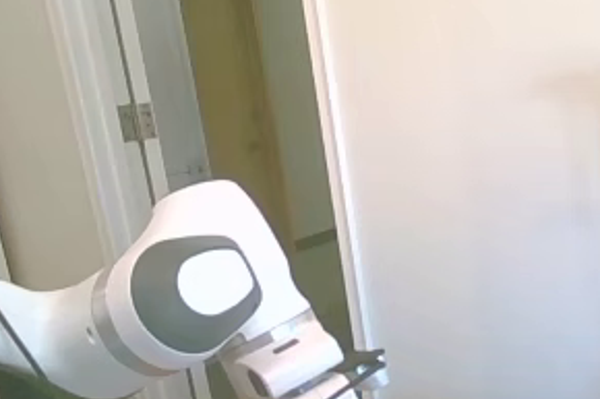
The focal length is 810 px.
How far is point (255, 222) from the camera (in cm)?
65.6
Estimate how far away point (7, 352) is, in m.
0.583
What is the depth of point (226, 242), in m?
0.606
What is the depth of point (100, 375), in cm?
59.8
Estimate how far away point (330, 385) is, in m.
0.605
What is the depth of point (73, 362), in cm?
60.0
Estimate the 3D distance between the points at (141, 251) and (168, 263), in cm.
2.7
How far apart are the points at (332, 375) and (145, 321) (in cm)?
14.3
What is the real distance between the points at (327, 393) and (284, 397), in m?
0.034
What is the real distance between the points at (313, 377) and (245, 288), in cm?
8.3
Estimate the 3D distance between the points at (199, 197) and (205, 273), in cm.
8.4
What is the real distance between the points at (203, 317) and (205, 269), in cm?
3.7
